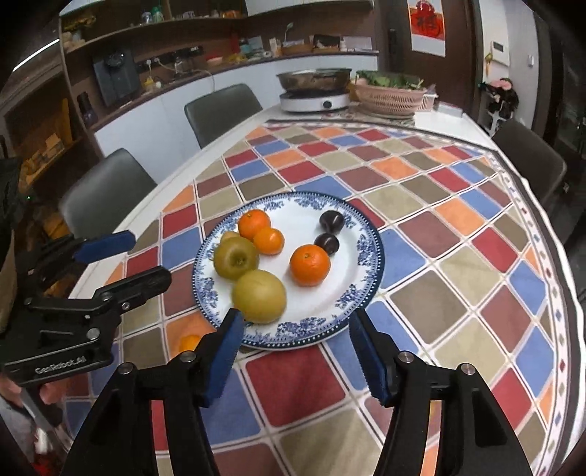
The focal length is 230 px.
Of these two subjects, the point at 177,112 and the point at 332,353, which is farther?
the point at 177,112

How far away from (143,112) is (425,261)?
117.0cm

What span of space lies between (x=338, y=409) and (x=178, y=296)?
0.21m

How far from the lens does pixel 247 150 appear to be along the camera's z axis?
496 millimetres

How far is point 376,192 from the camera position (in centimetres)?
32.1

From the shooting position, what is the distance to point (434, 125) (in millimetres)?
534

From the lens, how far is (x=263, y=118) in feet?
2.27

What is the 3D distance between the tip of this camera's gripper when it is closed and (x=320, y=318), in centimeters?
7.3

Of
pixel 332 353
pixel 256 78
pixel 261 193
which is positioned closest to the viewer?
pixel 332 353

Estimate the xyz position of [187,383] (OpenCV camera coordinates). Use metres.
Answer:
(-0.037, 0.045, 0.062)

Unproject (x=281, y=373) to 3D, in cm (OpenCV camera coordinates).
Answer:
(-1.3, 10.5, 17.6)

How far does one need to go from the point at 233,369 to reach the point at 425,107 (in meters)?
0.98

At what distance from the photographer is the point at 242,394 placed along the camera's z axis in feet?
0.55

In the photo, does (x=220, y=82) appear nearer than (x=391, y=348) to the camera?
No

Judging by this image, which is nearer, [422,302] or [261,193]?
[422,302]

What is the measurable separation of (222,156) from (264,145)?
0.11 metres

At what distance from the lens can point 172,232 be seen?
1.081ft

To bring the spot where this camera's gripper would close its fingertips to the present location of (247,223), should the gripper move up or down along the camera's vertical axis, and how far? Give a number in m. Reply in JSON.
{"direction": "up", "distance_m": 0.071}

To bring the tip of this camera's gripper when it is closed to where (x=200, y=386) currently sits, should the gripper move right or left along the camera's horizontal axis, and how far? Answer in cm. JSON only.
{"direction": "left", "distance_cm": 3.5}

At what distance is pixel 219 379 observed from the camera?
76 millimetres

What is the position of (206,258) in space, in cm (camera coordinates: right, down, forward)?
(-11.1, 0.7, 26.3)

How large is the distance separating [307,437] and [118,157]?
3.186 ft

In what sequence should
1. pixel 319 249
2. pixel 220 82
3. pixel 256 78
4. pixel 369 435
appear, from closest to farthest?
pixel 369 435, pixel 319 249, pixel 220 82, pixel 256 78

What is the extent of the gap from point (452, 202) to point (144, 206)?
0.60m

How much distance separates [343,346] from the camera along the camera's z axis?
18.5cm

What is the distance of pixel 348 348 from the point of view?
18.3cm

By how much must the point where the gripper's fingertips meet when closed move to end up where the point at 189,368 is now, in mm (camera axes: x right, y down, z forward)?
(-40, 6, -61)
